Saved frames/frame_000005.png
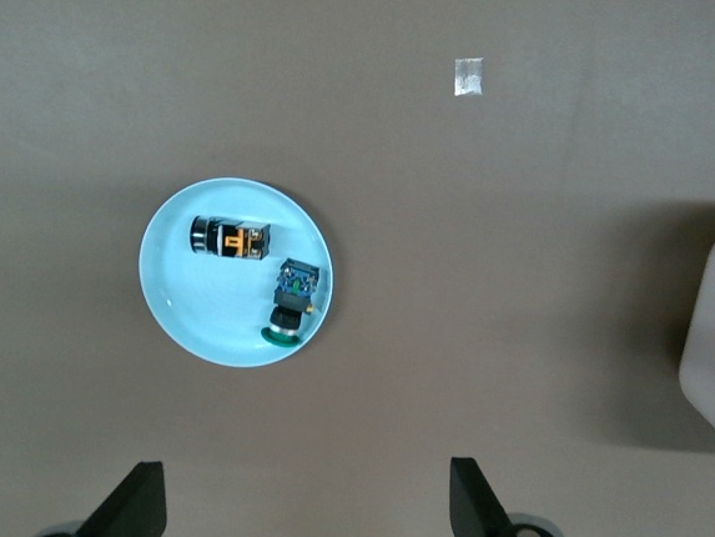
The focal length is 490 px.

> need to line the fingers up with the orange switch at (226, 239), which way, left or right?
Left
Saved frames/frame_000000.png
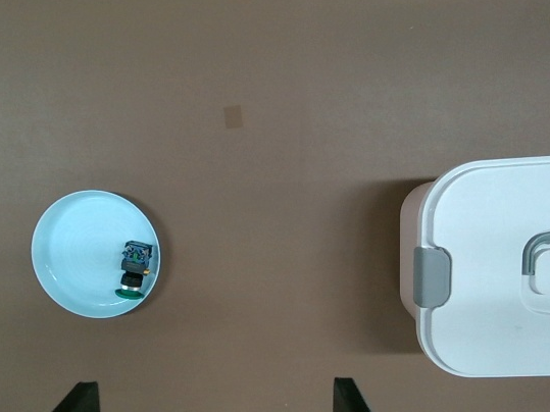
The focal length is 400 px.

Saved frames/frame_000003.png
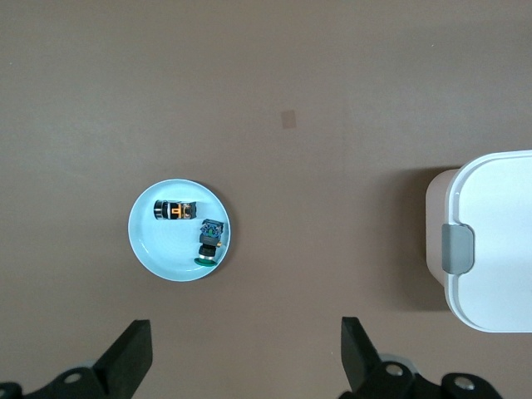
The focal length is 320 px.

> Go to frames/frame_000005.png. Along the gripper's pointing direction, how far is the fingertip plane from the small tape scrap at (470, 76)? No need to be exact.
27 centimetres
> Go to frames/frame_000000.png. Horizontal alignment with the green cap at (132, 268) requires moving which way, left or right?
Left
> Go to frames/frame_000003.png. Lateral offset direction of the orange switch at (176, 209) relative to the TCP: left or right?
Left
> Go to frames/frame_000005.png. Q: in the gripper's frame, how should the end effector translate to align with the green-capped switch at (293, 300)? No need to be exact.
3 centimetres left, then 2 centimetres up
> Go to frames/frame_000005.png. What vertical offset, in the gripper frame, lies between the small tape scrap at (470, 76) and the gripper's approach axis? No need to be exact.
22 centimetres up
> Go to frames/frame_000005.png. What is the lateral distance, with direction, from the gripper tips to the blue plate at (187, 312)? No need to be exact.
14 centimetres left
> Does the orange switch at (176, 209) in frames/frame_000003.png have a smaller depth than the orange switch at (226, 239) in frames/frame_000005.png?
No
